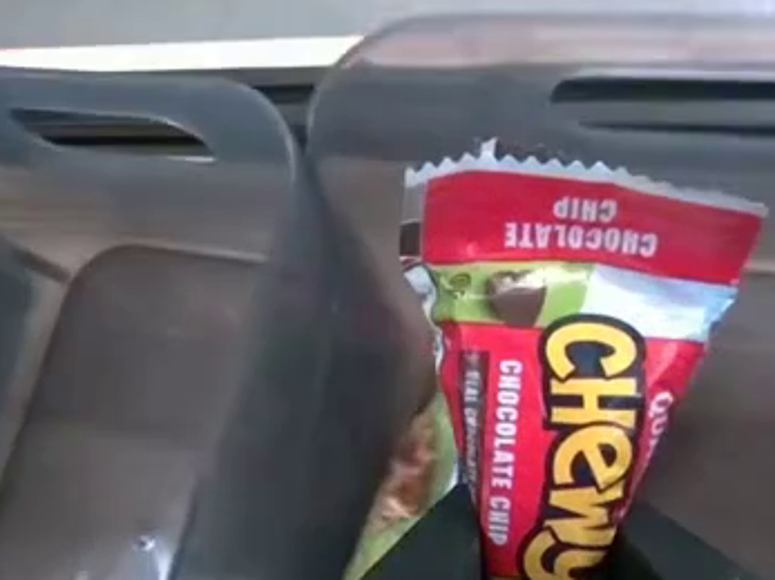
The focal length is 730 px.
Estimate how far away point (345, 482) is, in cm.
15.7
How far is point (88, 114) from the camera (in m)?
0.180
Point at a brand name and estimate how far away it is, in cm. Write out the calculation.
Pixel: (590, 349)
Opposite edges: (548, 453), (635, 461)
Size in the image = sqrt((635 - 548)^2 + (461 - 453)^2) = 87 px
Real size: about 1.0 cm
Distance from the camera = focal length * real size / size in the image = 730 * 1.0 / 87 = 8.4 cm
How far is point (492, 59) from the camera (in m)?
0.135
